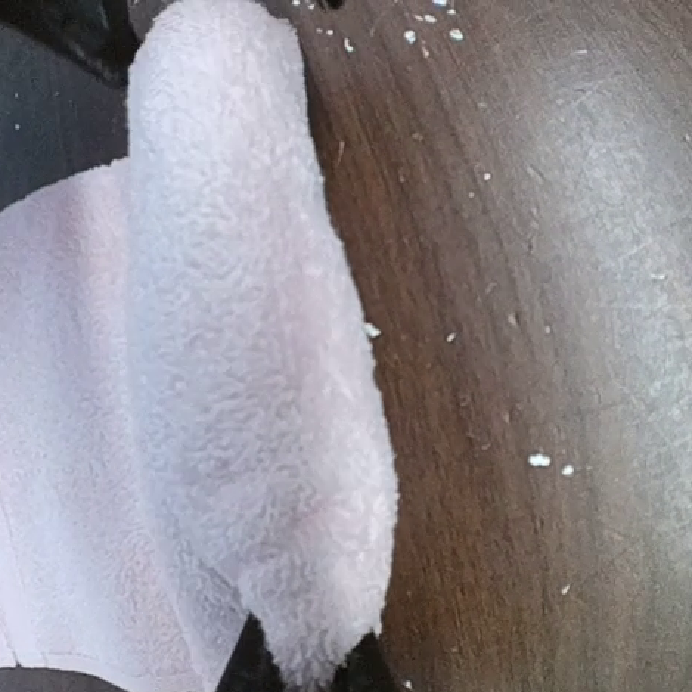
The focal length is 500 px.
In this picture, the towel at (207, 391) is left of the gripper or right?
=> Left.
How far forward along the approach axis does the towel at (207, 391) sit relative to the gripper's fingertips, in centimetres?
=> 0.6 centimetres.
